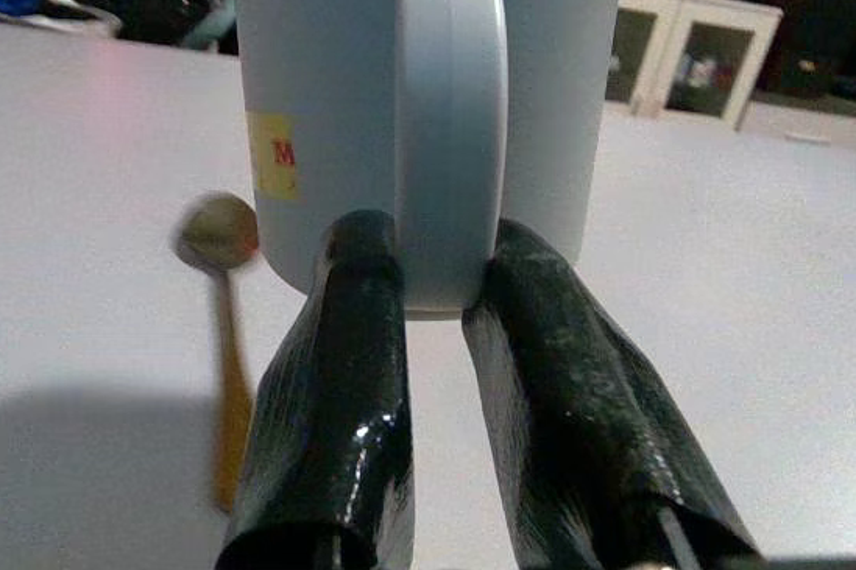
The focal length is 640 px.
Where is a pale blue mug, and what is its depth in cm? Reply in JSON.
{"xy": [421, 59], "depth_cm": 7.8}
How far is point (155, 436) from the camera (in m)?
0.191
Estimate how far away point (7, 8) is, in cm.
81.5
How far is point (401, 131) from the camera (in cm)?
8.0
